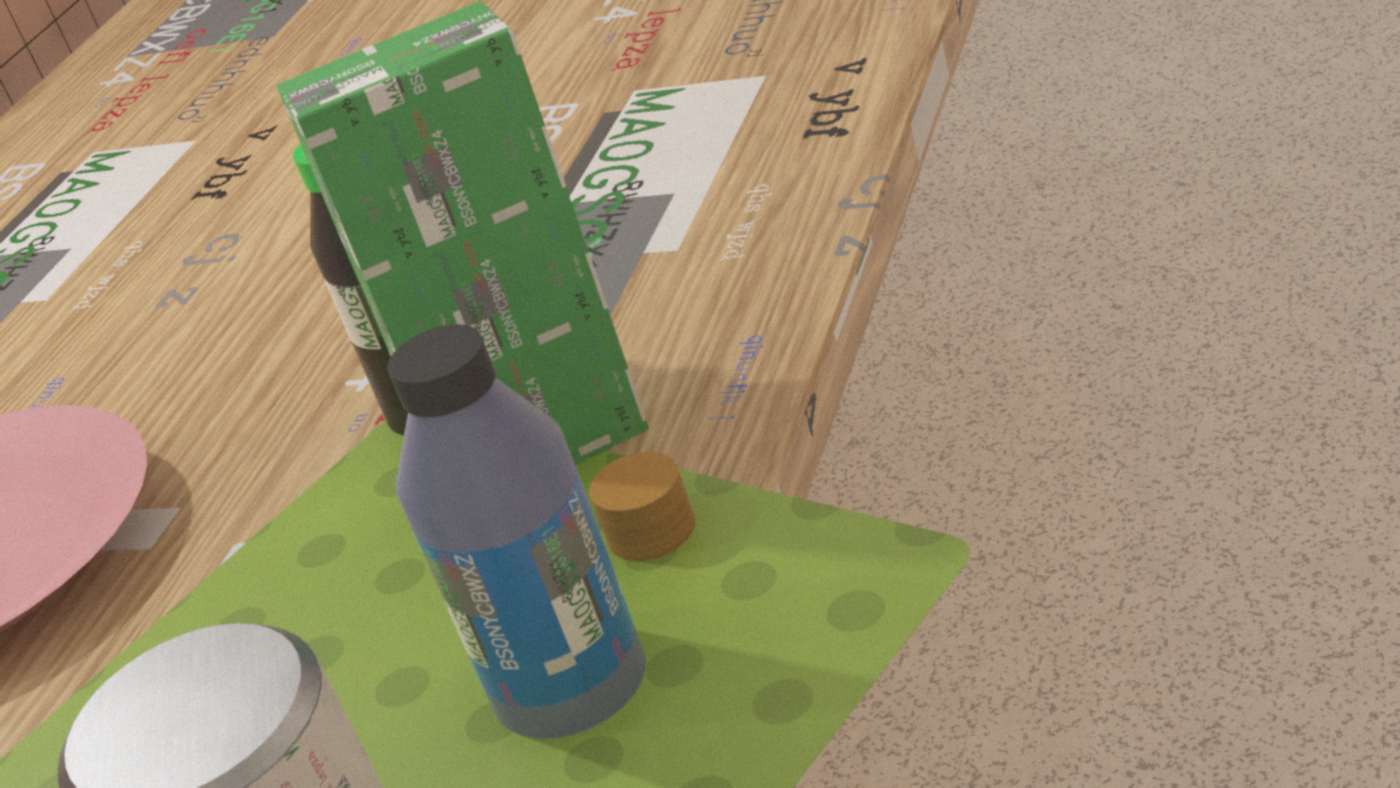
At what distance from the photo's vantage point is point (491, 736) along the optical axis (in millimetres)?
627

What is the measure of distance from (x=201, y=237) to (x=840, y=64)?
13.92 inches

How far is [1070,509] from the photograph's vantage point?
1.603 meters

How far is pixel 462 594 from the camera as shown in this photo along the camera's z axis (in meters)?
0.588

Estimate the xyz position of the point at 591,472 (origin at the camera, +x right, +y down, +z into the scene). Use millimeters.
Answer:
(-43, 31, 736)

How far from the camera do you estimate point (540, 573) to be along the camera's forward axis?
1.909 feet

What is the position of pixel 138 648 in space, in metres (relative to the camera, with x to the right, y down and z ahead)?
(-0.215, 0.098, 0.719)

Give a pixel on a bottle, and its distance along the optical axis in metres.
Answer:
(511, 541), 0.573 metres

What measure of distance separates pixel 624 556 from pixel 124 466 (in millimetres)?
246

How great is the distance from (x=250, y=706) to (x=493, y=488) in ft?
0.343

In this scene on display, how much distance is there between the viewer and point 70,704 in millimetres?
701

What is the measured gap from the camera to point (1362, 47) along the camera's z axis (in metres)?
2.115

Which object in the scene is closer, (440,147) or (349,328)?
(440,147)

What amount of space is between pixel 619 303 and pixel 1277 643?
2.565 feet

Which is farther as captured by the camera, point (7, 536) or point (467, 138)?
point (7, 536)

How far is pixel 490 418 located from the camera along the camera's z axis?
1.855ft

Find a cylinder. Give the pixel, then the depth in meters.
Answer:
(642,506), 0.668 meters

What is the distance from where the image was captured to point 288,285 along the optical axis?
936mm

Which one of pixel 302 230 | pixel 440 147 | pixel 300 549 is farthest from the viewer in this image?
pixel 302 230
